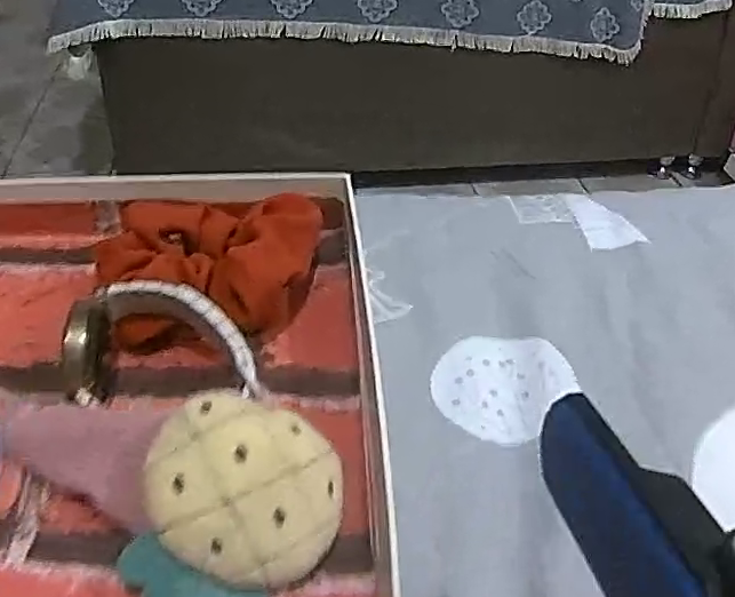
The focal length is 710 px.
**how far pixel (87, 251) from pixel (601, 156)
(A) 162.1 cm
(B) 101.1 cm**
(A) 162.1 cm

**Estimate, in the real 3D scene, the distance from pixel (583, 130) to pixel (286, 221).
(A) 152.5 cm
(B) 335.2 cm**
(A) 152.5 cm

**I want to know how far pixel (583, 130) is from the camera.
(A) 101.6 cm
(B) 166.1 cm
(C) 271.3 cm
(D) 62.2 cm**
(B) 166.1 cm

**the depth at pixel (87, 251)?
(A) 49.7 cm
(B) 21.7 cm
(C) 32.9 cm
(D) 75.2 cm**
(C) 32.9 cm

**depth from camera for pixel (286, 221)
(A) 52.6 cm
(B) 92.9 cm
(C) 29.8 cm
(D) 164.1 cm**
(C) 29.8 cm

**Check which of pixel (98, 540) and pixel (319, 199) is farther from the camera.
(A) pixel (98, 540)
(B) pixel (319, 199)**
(B) pixel (319, 199)

**Can you see whether pixel (601, 156) or pixel (263, 350) is farther from the camera?
(A) pixel (263, 350)
(B) pixel (601, 156)**
(B) pixel (601, 156)

**Please compute the straight-line distance between pixel (319, 199) and pixel (98, 540).
(A) 11.2 cm
(B) 18.4 cm
(C) 30.4 cm
(D) 50.1 cm**
(B) 18.4 cm

